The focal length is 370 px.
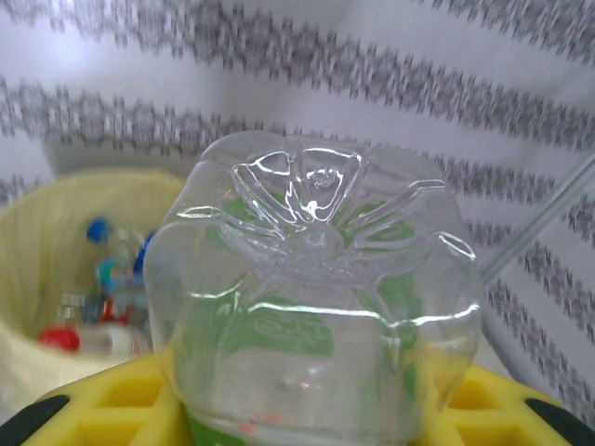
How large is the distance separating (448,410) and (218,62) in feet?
1.505

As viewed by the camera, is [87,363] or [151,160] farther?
[151,160]

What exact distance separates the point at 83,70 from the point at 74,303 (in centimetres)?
28.3

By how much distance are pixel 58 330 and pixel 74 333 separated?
0.043 feet

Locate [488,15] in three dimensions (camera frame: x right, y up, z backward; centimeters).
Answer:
(26.3, 28.1, -48.1)

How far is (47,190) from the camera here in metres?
0.405

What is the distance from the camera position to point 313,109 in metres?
0.516

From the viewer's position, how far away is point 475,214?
0.772 meters

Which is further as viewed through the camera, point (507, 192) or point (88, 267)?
point (507, 192)

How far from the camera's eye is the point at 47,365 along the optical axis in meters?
0.276

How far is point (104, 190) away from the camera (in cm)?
45.7

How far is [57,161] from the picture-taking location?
1.556ft

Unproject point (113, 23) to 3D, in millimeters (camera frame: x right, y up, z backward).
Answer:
(-190, 217, -387)

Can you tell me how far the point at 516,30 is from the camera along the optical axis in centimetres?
50.4

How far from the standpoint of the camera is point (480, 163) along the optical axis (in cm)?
66.9

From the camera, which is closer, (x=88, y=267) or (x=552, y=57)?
(x=88, y=267)

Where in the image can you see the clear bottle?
(315, 306)

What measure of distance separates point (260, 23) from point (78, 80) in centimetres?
22.0
